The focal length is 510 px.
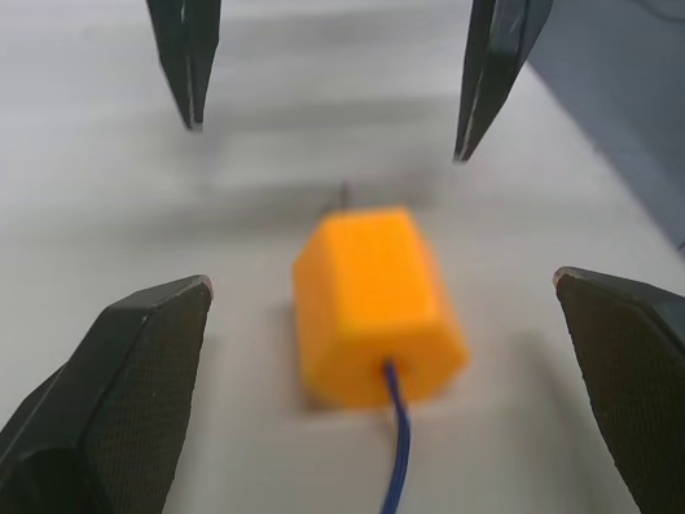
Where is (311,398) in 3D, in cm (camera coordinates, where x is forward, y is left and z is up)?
(10.8, 0.7, -2.9)

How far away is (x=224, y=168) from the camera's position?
165mm

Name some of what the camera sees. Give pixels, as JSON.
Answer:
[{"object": "thin dark-blue lace", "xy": [398, 478]}]

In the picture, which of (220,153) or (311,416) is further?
(220,153)

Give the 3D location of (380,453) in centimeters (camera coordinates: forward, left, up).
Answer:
(9.9, -0.7, -3.8)

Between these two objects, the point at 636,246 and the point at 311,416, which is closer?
the point at 311,416

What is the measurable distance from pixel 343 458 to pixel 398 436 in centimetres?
1.2

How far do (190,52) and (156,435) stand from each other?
10.0 cm

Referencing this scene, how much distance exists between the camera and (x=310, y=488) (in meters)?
0.09

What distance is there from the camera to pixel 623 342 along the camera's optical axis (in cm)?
7.7

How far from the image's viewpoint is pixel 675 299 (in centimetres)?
7.4

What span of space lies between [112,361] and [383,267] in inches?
2.07

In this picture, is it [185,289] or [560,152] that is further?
[560,152]

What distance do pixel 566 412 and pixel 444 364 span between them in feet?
0.09

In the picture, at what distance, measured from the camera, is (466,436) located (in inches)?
3.95

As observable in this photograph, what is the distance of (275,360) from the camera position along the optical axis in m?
0.11

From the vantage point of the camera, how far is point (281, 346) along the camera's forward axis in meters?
0.12

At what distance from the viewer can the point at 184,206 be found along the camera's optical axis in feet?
0.50
